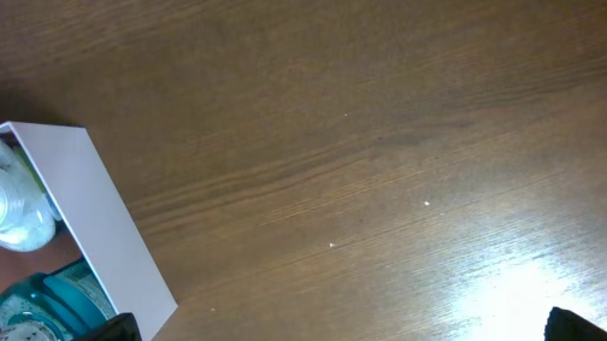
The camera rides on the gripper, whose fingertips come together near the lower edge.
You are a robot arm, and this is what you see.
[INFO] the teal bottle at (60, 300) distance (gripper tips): 255 millimeters.
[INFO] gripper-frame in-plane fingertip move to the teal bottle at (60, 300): 186 millimeters to the left; 107 millimeters down.
